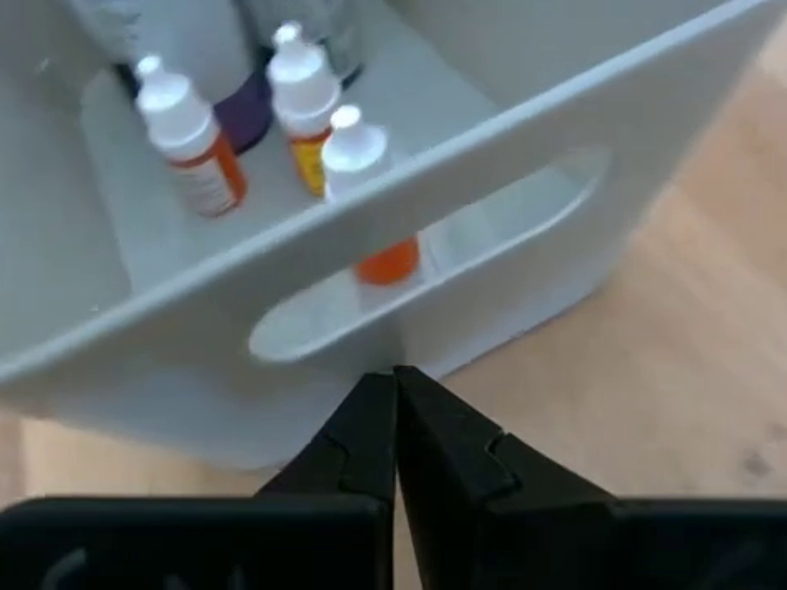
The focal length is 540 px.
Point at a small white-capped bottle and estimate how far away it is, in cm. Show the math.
Position in the image: (188, 138)
Edge pixels: (159, 149), (216, 118)
Span in pixels = sqrt((216 - 159)^2 + (149 - 118)^2) = 65 px
Physical span: about 1.8 cm
Depth = focal length * physical span / span in pixels = 540 * 1.8 / 65 = 15.0 cm
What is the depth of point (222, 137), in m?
0.157
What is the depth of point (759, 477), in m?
0.109
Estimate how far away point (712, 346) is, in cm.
12.4
